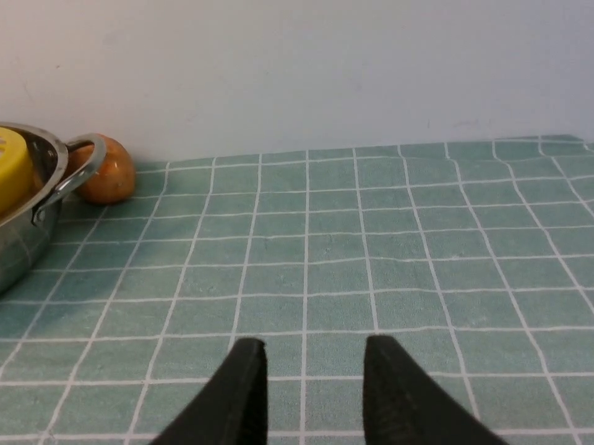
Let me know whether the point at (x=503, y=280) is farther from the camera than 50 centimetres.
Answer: No.
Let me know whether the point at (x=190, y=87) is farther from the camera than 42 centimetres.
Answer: Yes.
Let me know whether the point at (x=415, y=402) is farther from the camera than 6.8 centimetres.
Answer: Yes.
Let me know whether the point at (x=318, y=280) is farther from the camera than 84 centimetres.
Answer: No.
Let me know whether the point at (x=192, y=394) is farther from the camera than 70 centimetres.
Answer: No.
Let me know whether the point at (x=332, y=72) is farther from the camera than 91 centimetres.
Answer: No.
